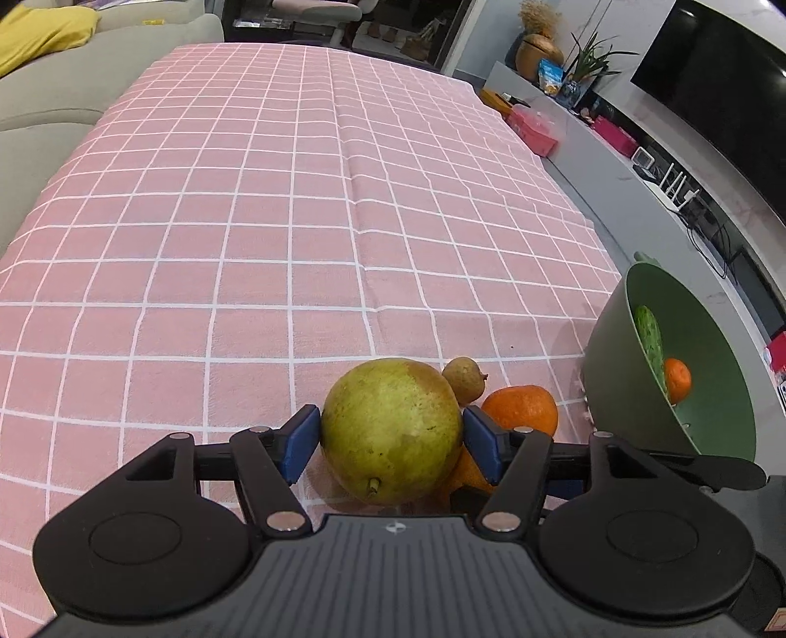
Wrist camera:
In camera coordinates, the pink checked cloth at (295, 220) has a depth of 265 mm.
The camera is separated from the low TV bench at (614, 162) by 1382 mm.
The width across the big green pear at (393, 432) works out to 53 mm.
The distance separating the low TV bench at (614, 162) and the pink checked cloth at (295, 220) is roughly 1726 mm.
